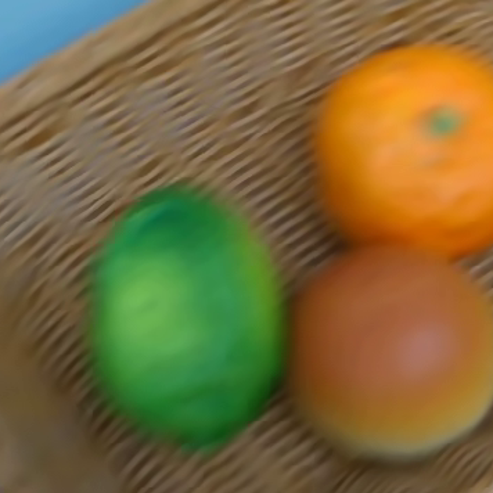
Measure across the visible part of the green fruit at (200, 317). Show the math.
True span ≈ 6.0 cm
Endpoints: (90, 317), (281, 317)
Apparent span = 281 - 90 = 191 px
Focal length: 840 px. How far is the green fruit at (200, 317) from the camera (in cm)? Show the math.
Depth = focal length · true span / apparent span = 840 · 6.0 / 191 = 26.4 cm
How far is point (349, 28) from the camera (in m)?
0.339
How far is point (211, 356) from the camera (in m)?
0.250
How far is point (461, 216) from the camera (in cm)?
28.2
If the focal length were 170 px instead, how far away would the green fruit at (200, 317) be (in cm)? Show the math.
Depth = focal length · true span / apparent span = 170 · 6.0 / 191 = 5.3 cm
